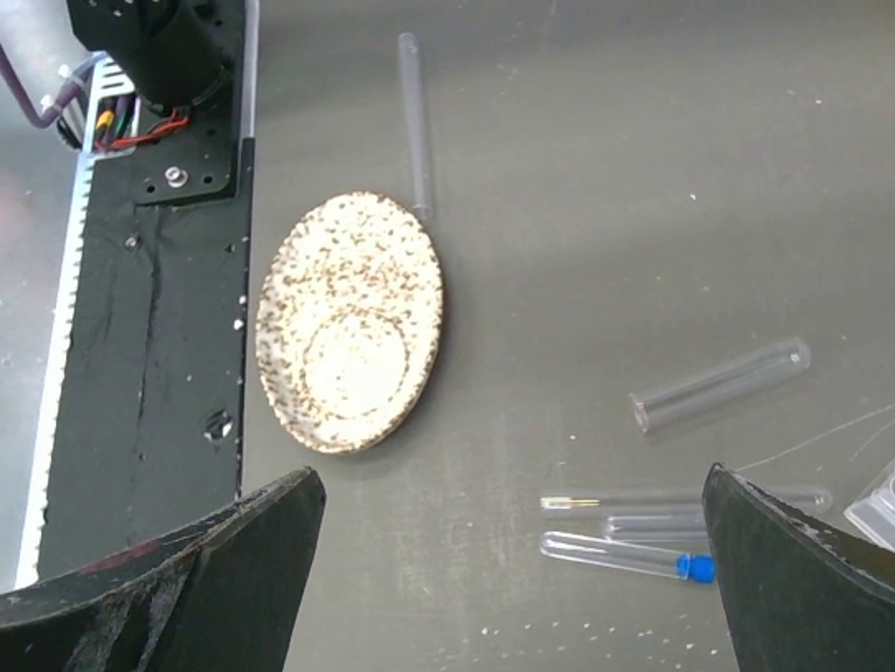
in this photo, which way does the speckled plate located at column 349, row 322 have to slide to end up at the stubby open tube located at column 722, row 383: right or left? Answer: right
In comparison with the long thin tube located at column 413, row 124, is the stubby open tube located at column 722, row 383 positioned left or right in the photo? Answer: right
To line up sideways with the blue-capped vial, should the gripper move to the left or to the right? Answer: right
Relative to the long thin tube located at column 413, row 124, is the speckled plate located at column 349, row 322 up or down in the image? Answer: down
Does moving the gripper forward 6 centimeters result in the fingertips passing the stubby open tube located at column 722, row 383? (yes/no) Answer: no
